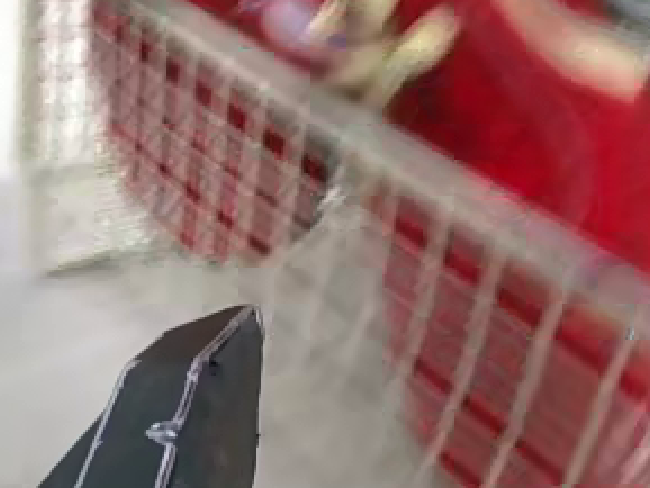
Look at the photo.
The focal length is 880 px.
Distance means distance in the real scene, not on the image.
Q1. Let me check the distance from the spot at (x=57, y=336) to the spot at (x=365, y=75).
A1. 5.5 inches

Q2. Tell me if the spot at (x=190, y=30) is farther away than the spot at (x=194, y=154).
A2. nope

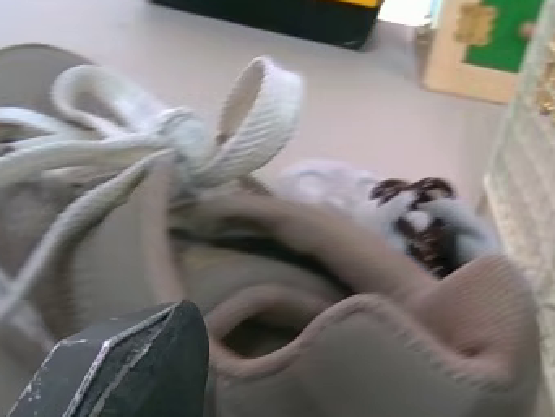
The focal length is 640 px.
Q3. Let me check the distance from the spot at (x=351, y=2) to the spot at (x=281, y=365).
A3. 17.3 inches

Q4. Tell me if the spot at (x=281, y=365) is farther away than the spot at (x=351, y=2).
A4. nope

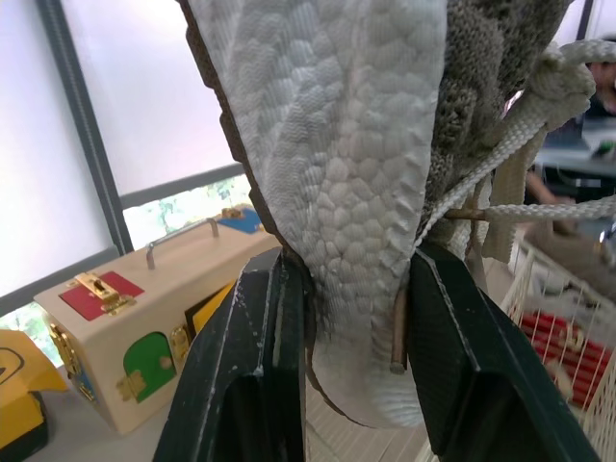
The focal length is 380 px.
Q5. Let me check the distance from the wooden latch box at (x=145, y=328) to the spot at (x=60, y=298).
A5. 4.3 inches

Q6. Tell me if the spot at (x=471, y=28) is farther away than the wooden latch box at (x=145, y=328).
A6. nope

